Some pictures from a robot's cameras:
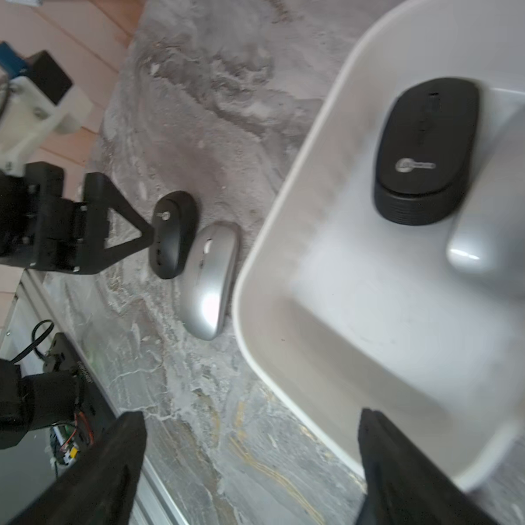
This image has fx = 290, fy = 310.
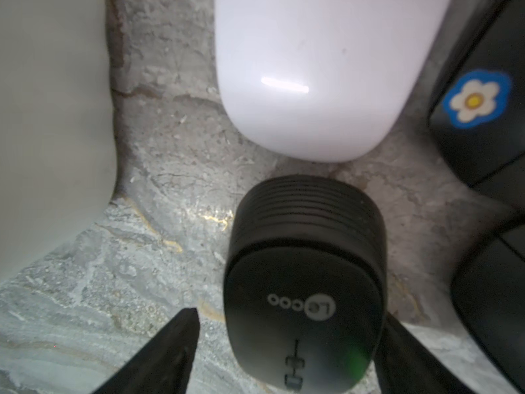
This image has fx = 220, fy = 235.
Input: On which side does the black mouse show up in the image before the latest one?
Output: left
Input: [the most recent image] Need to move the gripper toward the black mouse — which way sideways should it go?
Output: right
